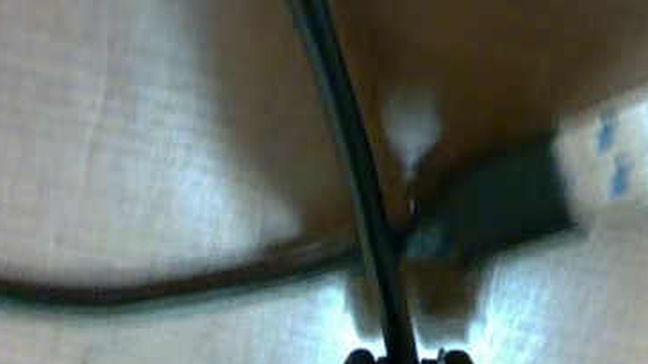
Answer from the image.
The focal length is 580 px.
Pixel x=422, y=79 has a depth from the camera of 77 mm.
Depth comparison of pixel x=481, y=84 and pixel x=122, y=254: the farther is pixel x=122, y=254.
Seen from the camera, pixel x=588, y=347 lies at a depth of 96 mm.
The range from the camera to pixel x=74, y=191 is 96 mm.
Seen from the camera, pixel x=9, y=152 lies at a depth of 94 mm.
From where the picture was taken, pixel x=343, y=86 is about 77 mm away.
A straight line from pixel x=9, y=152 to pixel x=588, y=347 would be 98 mm long.
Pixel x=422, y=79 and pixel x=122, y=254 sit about 58 mm from each other.
